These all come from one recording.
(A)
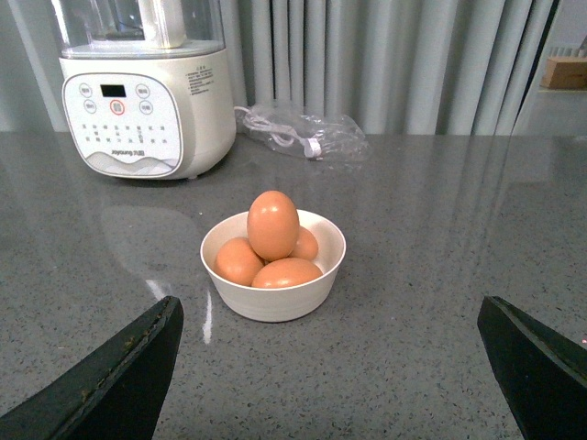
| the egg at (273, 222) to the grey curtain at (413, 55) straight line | 55.2 cm |
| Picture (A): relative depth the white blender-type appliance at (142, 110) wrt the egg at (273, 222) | 15.5 cm |
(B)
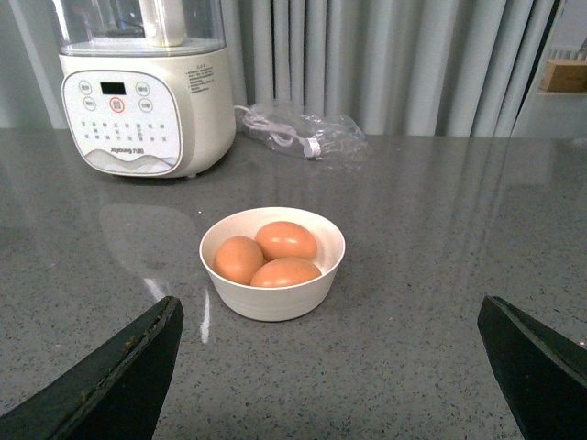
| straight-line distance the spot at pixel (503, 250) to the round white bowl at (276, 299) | 25.8 cm |
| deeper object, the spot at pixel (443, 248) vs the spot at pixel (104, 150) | the spot at pixel (104, 150) |
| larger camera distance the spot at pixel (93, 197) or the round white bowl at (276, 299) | the spot at pixel (93, 197) |
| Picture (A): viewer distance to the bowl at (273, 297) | 26.2 cm |
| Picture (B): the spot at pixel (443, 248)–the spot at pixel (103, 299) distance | 32.9 cm |
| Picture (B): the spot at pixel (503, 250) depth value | 37.8 cm |
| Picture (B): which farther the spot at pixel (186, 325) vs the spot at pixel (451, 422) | the spot at pixel (186, 325) |
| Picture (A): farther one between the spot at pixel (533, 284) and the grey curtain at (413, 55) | the grey curtain at (413, 55) |
